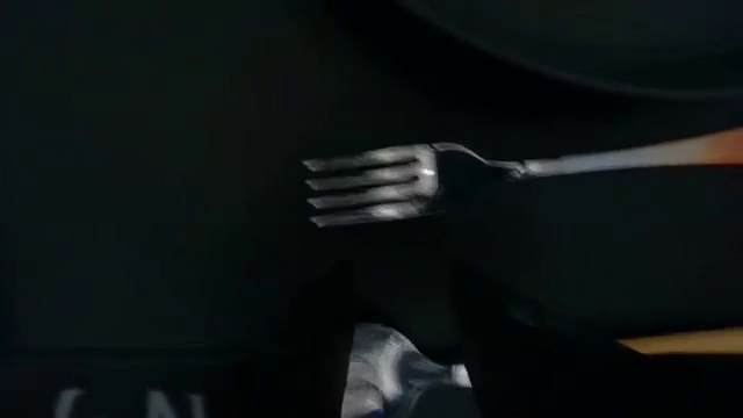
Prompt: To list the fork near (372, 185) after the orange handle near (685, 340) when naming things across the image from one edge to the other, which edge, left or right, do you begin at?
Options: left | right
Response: right

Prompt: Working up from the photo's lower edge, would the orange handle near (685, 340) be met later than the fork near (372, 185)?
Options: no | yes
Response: no

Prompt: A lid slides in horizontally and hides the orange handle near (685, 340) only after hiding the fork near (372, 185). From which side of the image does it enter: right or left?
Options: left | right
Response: left

